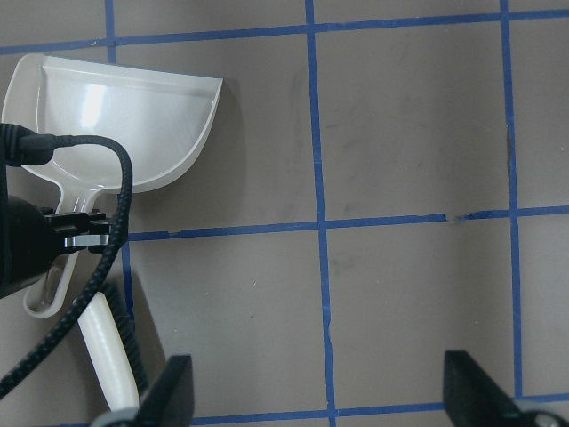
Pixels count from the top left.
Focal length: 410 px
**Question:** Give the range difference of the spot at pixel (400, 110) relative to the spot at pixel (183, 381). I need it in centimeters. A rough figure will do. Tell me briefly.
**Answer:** 37 centimetres behind.

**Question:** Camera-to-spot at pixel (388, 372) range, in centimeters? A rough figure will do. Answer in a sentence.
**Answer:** That's 52 centimetres.

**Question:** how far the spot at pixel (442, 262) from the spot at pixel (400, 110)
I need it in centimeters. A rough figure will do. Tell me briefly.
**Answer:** Roughly 19 centimetres.

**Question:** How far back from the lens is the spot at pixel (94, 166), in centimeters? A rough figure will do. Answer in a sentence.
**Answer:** The spot at pixel (94, 166) sits about 49 centimetres away.

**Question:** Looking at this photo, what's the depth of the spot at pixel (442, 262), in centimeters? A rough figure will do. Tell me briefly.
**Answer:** 51 centimetres, roughly.

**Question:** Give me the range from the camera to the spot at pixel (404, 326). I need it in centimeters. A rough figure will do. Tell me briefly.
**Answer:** Around 51 centimetres.

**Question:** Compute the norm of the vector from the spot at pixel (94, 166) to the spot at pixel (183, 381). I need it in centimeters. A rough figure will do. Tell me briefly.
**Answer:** 43 centimetres

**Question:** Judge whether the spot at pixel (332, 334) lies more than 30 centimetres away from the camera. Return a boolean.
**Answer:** True

